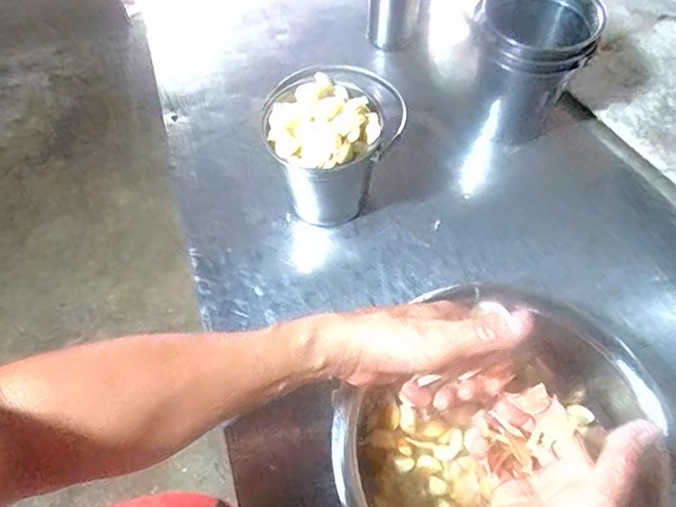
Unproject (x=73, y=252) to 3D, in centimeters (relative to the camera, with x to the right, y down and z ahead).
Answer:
(-75.3, -0.3, 149.1)

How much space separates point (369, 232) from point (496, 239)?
159 millimetres

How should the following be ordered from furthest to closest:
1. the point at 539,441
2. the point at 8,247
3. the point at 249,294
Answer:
the point at 8,247, the point at 249,294, the point at 539,441

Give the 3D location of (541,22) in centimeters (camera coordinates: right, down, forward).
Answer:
(24.9, -28.2, 63.9)

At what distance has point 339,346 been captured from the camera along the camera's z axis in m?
0.369

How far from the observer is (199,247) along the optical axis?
2.131 feet

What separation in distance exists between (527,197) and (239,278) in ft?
1.255

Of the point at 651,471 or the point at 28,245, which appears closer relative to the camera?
the point at 651,471

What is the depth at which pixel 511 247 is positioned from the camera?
0.648 metres

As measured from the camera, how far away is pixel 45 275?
1.473 m

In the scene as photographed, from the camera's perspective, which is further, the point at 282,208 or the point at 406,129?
the point at 406,129

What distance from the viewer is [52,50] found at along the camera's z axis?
1731 mm

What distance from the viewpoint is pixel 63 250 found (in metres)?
1.485

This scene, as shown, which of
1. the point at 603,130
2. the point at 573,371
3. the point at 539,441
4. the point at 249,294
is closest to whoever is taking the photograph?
the point at 539,441

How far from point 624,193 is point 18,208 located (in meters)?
1.547

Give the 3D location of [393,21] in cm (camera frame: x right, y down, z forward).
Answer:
(8.5, -35.2, 79.4)

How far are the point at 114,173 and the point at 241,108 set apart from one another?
3.274ft

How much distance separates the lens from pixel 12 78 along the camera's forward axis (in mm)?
1695

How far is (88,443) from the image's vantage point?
0.330 meters

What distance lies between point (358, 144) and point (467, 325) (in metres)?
0.271

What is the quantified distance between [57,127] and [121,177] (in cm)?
29.6

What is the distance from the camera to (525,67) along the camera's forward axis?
2.072ft

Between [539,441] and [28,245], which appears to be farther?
[28,245]
